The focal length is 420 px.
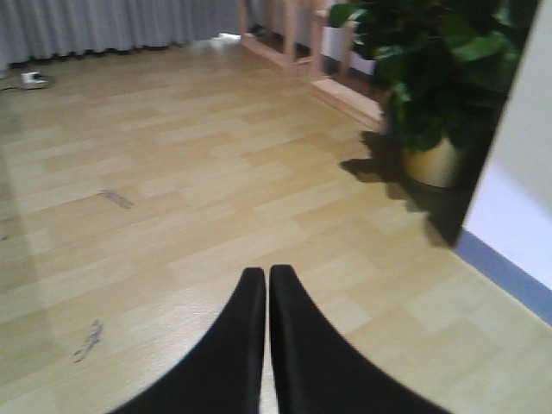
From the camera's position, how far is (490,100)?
1.45m

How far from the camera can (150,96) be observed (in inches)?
98.89

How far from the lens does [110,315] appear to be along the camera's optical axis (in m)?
1.22

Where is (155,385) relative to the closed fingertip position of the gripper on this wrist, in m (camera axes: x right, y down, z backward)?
(-0.017, 0.000, 0.054)

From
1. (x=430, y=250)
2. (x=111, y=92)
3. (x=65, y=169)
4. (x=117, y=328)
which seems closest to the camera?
(x=117, y=328)

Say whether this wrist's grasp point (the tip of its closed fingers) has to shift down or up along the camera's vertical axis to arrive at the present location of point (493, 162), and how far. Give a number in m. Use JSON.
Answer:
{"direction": "up", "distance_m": 0.107}

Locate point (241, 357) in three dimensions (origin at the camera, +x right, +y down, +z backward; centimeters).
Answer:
(-0.4, 2.9, -7.4)

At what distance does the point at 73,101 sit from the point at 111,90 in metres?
0.23

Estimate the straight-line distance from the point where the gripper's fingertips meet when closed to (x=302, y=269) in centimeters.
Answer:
130.8

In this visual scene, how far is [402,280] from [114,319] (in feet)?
2.89

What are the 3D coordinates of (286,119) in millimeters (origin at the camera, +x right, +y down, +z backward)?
(110, -377, -2323)

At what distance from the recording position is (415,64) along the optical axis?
145.8cm

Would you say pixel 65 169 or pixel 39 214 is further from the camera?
pixel 65 169

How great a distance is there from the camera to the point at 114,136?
209.7 cm

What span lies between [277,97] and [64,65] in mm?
1483

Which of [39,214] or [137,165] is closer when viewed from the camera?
[39,214]

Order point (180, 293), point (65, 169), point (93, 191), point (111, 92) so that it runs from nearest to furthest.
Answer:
point (180, 293) → point (93, 191) → point (65, 169) → point (111, 92)

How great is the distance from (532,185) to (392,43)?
0.66 metres

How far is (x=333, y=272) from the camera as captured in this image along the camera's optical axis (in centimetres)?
140.0

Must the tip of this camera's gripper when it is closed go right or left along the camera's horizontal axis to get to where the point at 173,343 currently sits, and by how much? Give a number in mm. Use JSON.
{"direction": "left", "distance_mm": 248}

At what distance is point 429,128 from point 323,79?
1.18m

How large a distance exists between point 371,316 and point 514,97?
72.3 cm

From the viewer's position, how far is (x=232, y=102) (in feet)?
8.17

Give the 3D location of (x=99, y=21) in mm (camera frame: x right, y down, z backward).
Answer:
(-1137, -1143, -2935)

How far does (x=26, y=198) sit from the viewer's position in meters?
1.66

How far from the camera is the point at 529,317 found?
125.2 centimetres

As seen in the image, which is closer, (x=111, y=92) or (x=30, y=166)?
(x=30, y=166)
